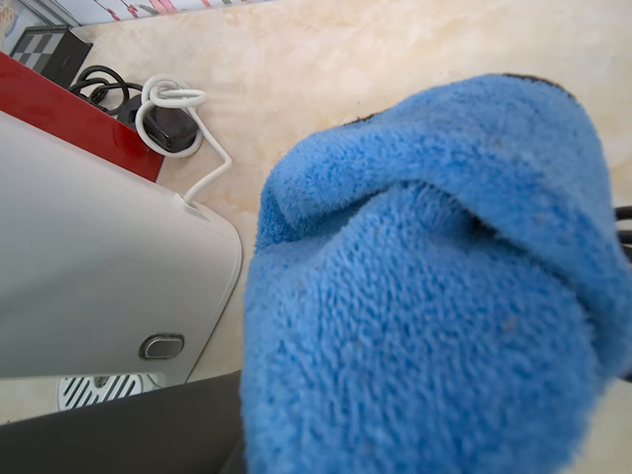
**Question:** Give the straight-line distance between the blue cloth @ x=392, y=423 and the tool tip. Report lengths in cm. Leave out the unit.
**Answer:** 5.5

